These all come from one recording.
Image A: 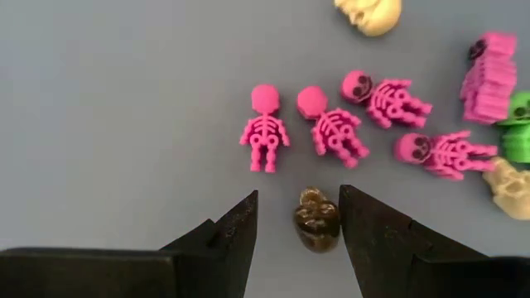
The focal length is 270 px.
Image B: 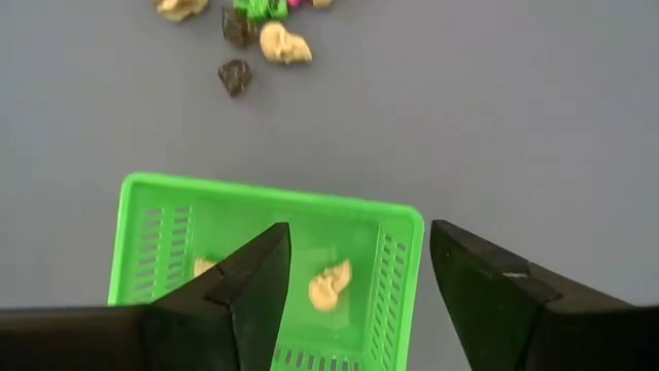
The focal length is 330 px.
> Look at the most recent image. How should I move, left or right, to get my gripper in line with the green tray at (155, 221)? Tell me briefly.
Left for the green tray at (155, 221).
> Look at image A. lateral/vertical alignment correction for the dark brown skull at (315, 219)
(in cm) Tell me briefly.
0.8 centimeters right and 0.2 centimeters down should do it.
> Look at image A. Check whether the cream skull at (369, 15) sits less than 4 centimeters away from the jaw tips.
no
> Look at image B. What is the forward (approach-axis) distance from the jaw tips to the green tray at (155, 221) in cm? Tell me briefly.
The green tray at (155, 221) is 7.3 centimeters ahead.
